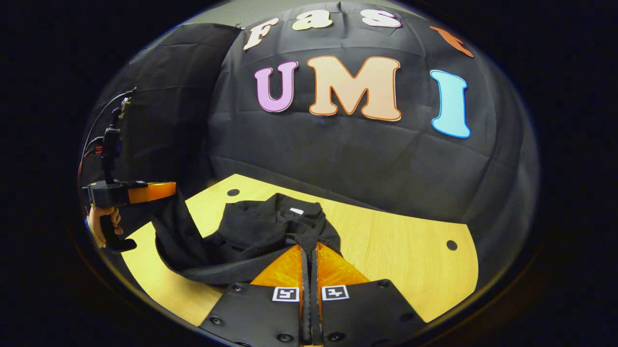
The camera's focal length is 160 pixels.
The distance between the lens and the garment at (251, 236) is 381 mm.
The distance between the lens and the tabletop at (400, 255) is 324 mm.
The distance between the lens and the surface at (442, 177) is 421 mm.
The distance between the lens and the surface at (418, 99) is 362 mm.
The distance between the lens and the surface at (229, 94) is 752 mm.
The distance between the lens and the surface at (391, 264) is 303 mm.
